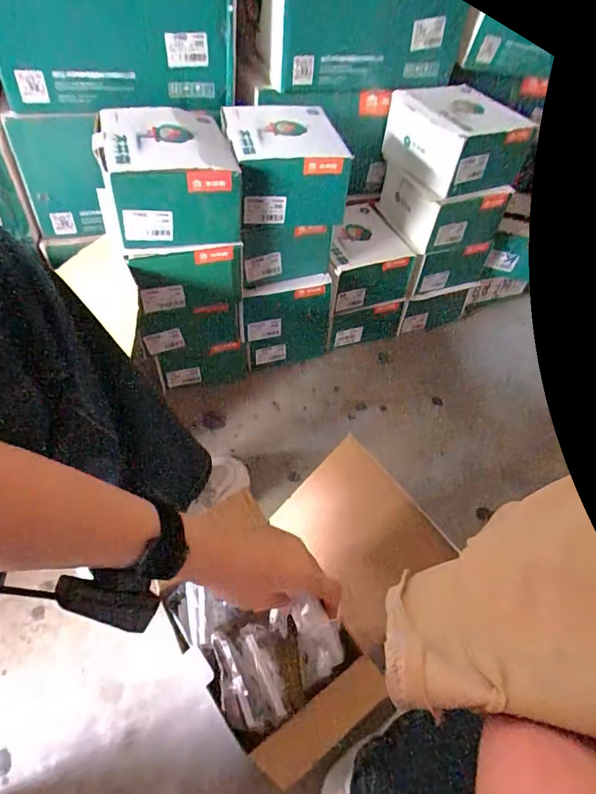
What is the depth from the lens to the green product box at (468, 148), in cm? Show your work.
Opposite edges: (383, 139), (534, 139)
True size parallel to the image plane ≈ 27.5 cm
Size in the image = 534 - 383 = 151 px
Focal length ≈ 460 px
Depth = focal length · true size / size in the image = 460 · 27.5 / 151 = 83.8 cm
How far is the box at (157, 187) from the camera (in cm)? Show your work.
Opposite edges: (99, 170), (241, 170)
True size parallel to the image plane ≈ 19.5 cm
Size in the image = 241 - 99 = 142 px
Depth = focal length · true size / size in the image = 460 · 19.5 / 142 = 63.2 cm
